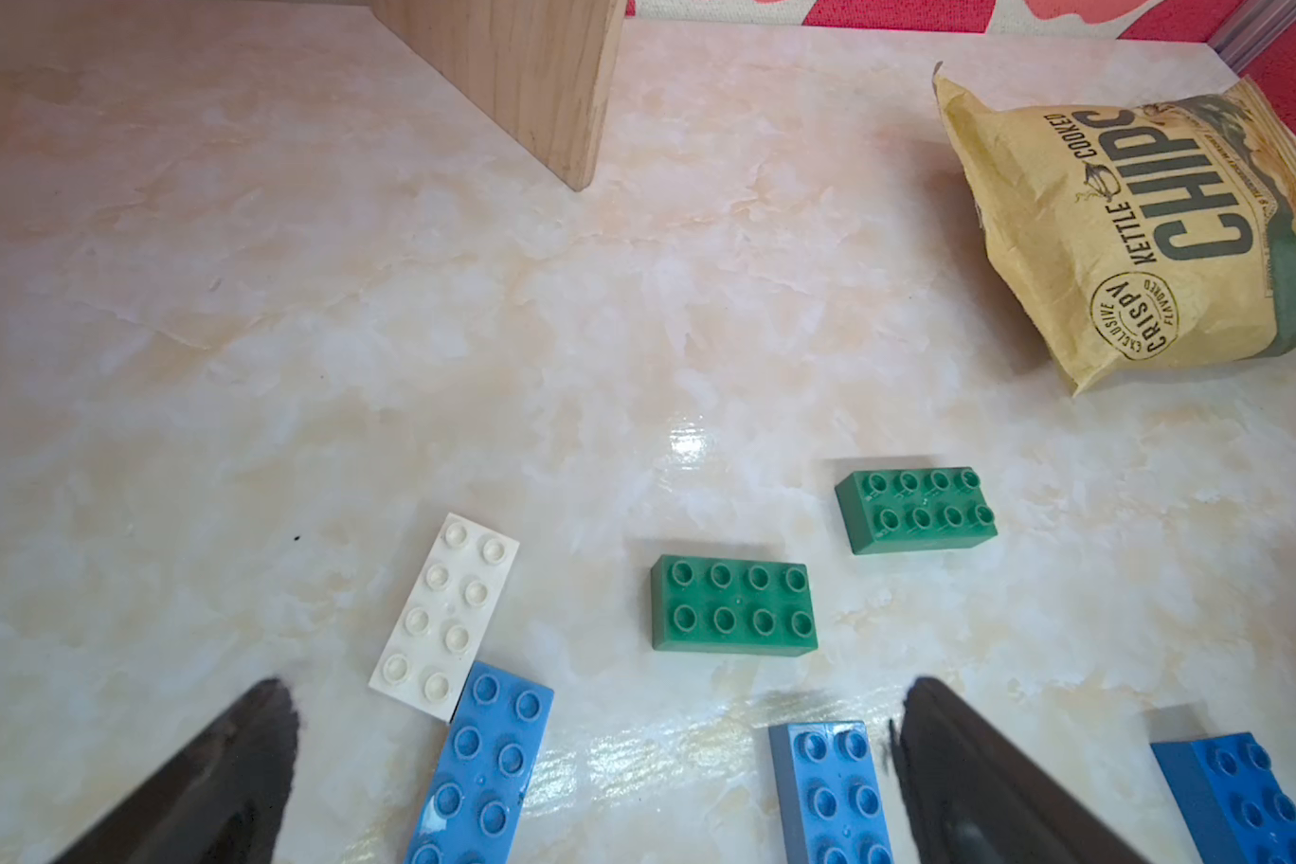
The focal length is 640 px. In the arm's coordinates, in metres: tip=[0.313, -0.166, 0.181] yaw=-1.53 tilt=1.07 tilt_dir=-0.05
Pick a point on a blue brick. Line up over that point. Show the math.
Blue brick: at (477, 789)
Where the gripper would land: (532, 761)
Gap right in the image ≈ -0.018 m
Gap up in the image ≈ -0.007 m
Image right, in the arm's axes = (cos(yaw), sin(yaw)) = (cos(-1.53), sin(-1.53)) = (0.041, -0.999)
Image up, in the arm's axes = (-sin(yaw), cos(yaw)) = (0.999, 0.041)
Move = gap right × image right + gap up × image up = -0.018 × (0.041, -0.999) + (-0.007) × (0.999, 0.041) = (-0.008, 0.018) m
Goal = tip + move = (0.313, -0.166) + (-0.008, 0.018) = (0.305, -0.148) m
Length of the move = √((-0.008)² + 0.018²) = 0.01970 m
Lined up before moving (within 0.02 m)? 0.01970 < 0.02, so yes
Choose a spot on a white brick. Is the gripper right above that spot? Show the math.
White brick: at (446, 619)
Where the gripper would land: (532, 761)
Gap right in the image ≈ -0.034 m
Gap up in the image ≈ 0.042 m
Image right, in the arm's axes = (cos(yaw), sin(yaw)) = (cos(-1.53), sin(-1.53)) = (0.041, -0.999)
Image up, in the arm's axes = (-sin(yaw), cos(yaw)) = (0.999, 0.041)
Move = gap right × image right + gap up × image up = -0.034 × (0.041, -0.999) + 0.042 × (0.999, 0.041) = (0.041, 0.036) m
Goal = tip + move = (0.313, -0.166) + (0.041, 0.036) = (0.354, -0.130) m
Length of the move = √(0.041² + 0.036²) = 0.055 m
Lined up (within 0.02 m)? 0.055 ≥ 0.02, so no
